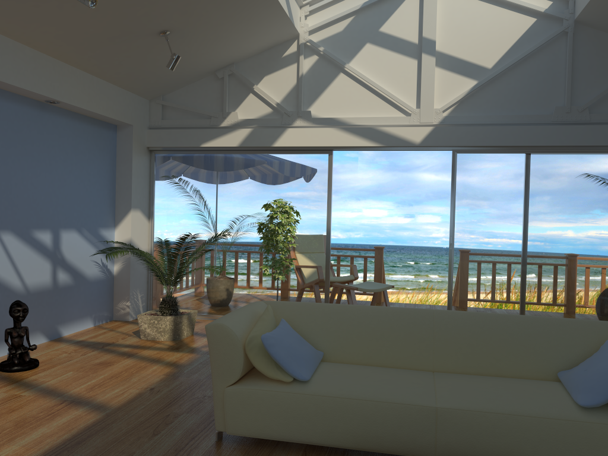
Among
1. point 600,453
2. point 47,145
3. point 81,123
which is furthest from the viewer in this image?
point 81,123

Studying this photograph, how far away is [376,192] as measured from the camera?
40.0ft

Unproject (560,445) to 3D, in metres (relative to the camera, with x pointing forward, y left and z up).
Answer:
(2.40, -1.17, -0.99)

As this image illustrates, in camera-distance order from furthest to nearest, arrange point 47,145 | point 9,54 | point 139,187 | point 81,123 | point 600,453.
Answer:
point 139,187
point 81,123
point 47,145
point 9,54
point 600,453

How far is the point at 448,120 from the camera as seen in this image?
5500 mm

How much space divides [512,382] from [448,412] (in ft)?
1.86

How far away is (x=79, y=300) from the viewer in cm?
537

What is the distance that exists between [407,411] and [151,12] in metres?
3.72

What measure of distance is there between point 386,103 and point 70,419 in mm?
4231

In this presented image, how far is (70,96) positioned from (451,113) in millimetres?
3758

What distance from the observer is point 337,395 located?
2.64m

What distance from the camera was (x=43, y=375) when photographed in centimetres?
390

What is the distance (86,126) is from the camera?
17.7ft

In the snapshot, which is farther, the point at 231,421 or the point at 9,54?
the point at 9,54

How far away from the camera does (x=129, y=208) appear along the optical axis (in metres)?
5.91

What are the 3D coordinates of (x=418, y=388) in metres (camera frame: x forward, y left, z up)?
(2.73, -0.60, -0.83)

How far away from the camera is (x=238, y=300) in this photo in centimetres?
610

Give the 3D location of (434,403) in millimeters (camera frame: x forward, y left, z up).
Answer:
(2568, -638, -856)

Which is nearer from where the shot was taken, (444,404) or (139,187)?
(444,404)

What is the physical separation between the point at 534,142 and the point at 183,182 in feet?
12.7

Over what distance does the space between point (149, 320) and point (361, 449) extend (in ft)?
9.88

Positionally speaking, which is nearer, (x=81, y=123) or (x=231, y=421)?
(x=231, y=421)

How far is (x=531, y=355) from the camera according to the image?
9.97 ft
